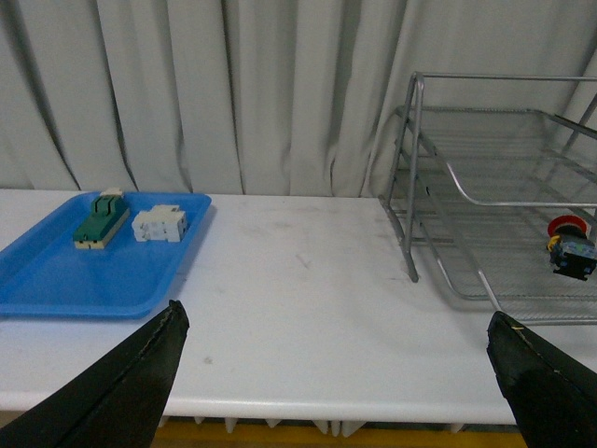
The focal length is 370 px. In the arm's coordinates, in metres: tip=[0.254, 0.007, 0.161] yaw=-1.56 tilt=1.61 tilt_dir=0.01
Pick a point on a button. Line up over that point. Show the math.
Button: at (569, 248)
Where the gripper would land: below the picture
Error right in the picture ≈ 0.283 m
Error up in the picture ≈ 0.254 m
Picture right, in the arm's axes = (cos(yaw), sin(yaw)) = (cos(-1.56), sin(-1.56)) = (0.011, -1.000)
Picture up, in the arm's axes = (-sin(yaw), cos(yaw)) = (1.000, 0.011)
Move = error right × picture right + error up × picture up = 0.283 × (0.011, -1.000) + 0.254 × (1.000, 0.011) = (0.257, -0.280) m
Target = tip + move = (0.254, 0.007) + (0.257, -0.280) = (0.511, -0.273) m
Length of the move = √(0.257² + (-0.280)²) = 0.380 m
Lined up to begin with (within 0.02 m)? 0.380 ≥ 0.02, so no
